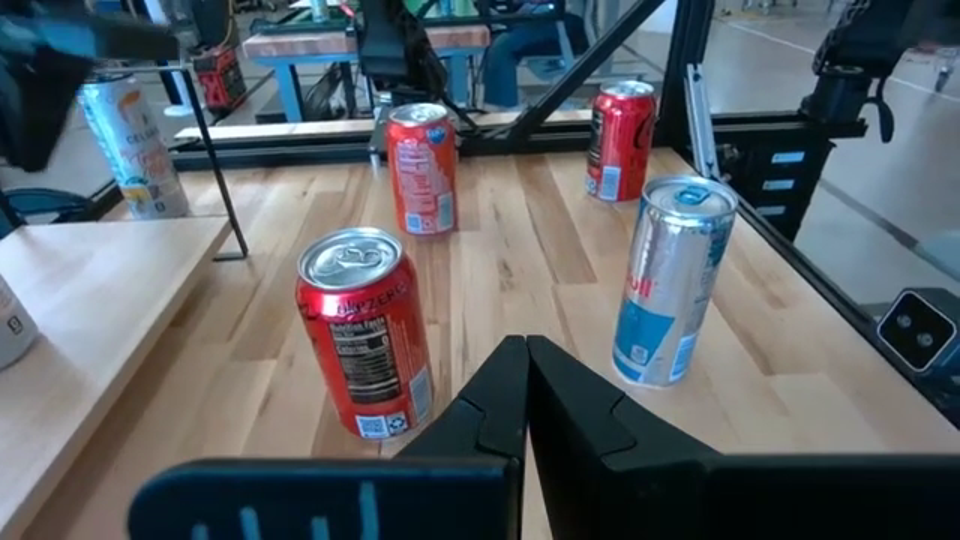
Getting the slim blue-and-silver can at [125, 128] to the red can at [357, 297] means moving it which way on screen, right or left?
Right
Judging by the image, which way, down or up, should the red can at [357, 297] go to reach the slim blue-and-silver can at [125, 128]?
Up
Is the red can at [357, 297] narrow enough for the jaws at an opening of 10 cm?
Yes
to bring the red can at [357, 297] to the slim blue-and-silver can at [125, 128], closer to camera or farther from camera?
Farther
